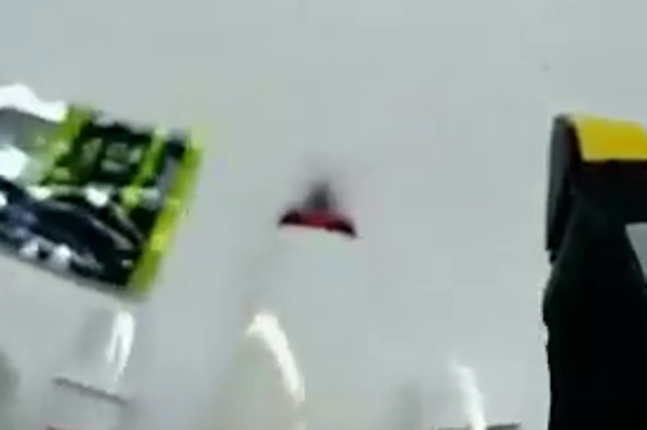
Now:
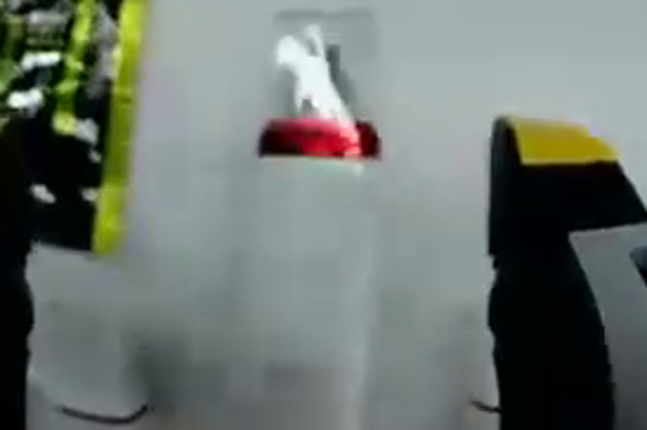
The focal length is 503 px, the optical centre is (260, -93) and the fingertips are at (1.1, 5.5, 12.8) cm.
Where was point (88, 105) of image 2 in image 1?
[143, 211]
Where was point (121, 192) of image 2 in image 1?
[156, 266]
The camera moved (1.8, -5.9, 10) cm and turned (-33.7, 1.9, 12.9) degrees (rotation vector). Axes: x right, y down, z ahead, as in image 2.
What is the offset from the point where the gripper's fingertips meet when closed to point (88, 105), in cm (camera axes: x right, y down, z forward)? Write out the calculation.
Match in image 1: (143, 211)
Lens distortion: too large to triangulate
Depth by eye ≈ 17.9 cm
Right of the camera ≈ -6.8 cm
Down from the camera ≈ 7.8 cm
From the fingertips = (right, down, depth) - fingertips = (-6.8, 7.8, 17.9) - (1.1, 5.5, 12.8) = (-7.9, 2.3, 5.1) cm
Between the fingers? no
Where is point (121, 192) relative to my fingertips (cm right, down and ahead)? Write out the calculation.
Match in image 1: (156, 266)
Lens distortion: too large to triangulate
Depth by eye ≈ 15.8 cm
Right of the camera ≈ -5.1 cm
Down from the camera ≈ 10.5 cm
From the fingertips = (right, down, depth) - fingertips = (-5.1, 10.5, 15.8) - (1.1, 5.5, 12.8) = (-6.2, 5.0, 3.0) cm
Between the fingers? no
